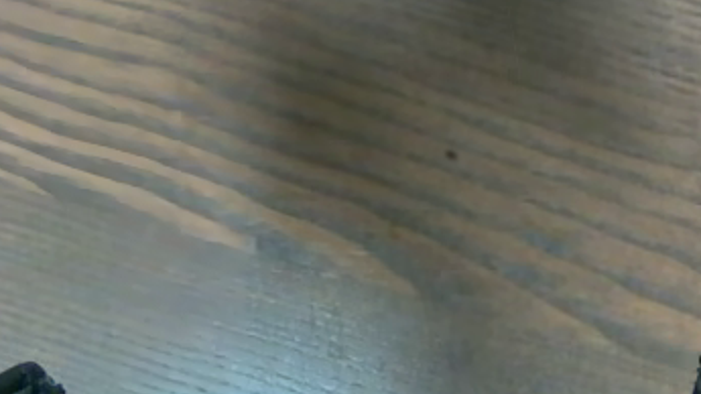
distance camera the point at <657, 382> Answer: Approx. 23 centimeters
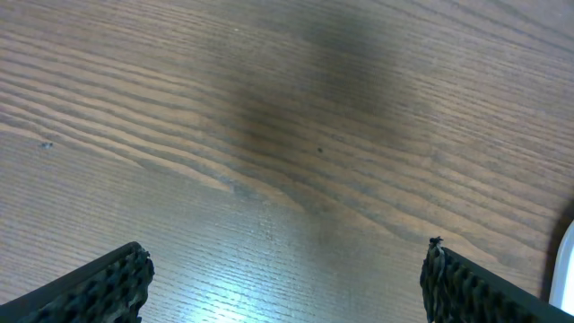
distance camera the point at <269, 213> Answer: Approx. 23 centimeters
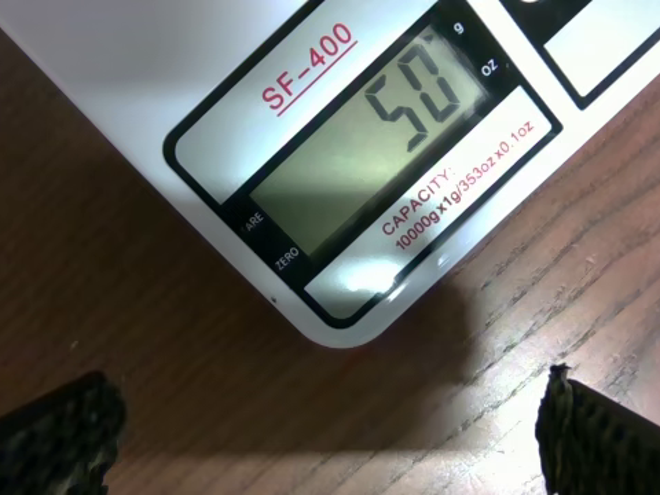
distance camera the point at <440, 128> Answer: Approx. 10 centimeters
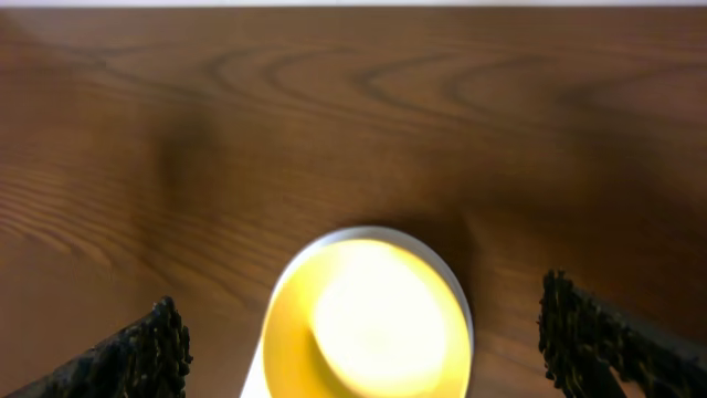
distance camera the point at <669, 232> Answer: Approx. 26 centimeters
